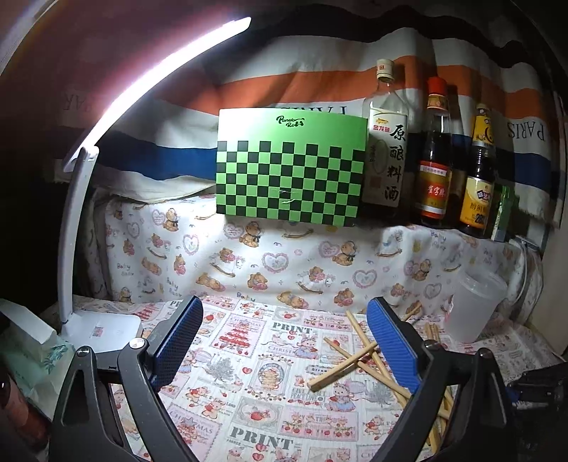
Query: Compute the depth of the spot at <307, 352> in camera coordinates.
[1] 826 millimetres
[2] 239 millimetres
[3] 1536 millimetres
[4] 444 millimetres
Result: 2
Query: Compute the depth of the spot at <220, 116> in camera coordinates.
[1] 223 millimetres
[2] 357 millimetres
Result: 1
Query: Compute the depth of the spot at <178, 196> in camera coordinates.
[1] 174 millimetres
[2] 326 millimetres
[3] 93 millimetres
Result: 2
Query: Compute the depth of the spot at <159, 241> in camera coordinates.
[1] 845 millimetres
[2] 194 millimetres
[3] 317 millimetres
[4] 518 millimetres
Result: 3
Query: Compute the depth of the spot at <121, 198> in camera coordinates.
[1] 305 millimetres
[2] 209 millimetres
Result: 1
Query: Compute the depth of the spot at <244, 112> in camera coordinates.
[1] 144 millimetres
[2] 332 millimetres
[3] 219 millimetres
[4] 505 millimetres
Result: 3
